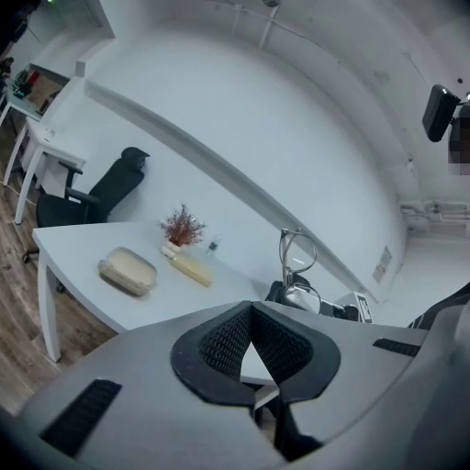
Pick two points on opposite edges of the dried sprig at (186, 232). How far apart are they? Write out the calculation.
True span ≈ 19.8 cm
Edges: (169, 216), (197, 243)
Apparent span = sqrt((197 - 169)^2 + (243 - 216)^2) = 39 px
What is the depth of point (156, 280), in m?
0.444
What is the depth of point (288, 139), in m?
1.104
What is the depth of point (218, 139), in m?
0.978
